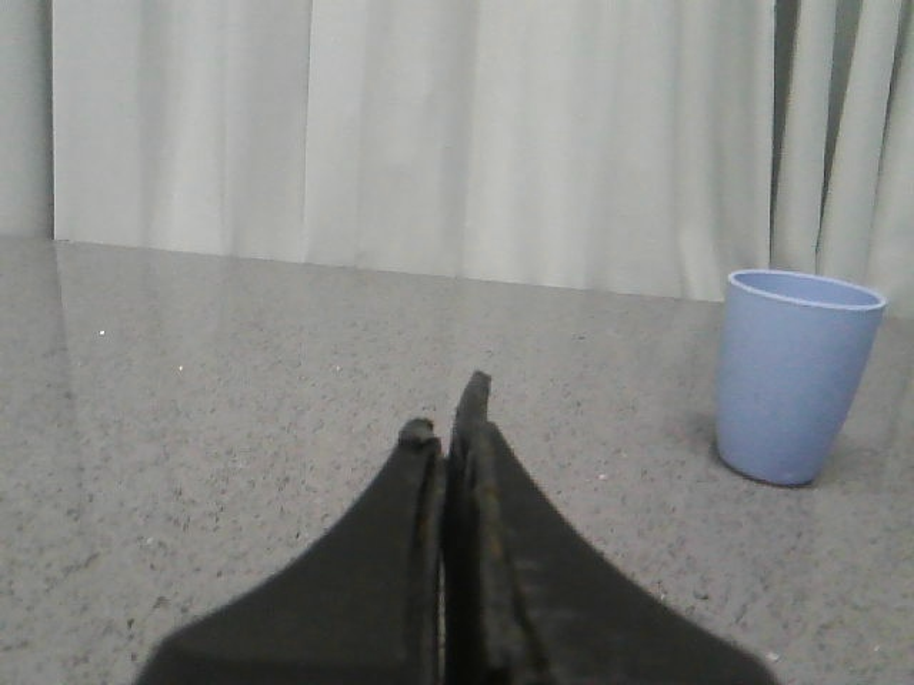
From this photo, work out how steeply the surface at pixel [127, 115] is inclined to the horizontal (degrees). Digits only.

88

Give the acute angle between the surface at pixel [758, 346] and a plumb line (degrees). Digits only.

6

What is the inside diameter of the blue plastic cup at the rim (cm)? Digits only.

7.5

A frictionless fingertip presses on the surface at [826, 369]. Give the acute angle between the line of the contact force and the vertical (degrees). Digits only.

82

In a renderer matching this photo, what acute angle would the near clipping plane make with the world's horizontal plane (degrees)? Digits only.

71

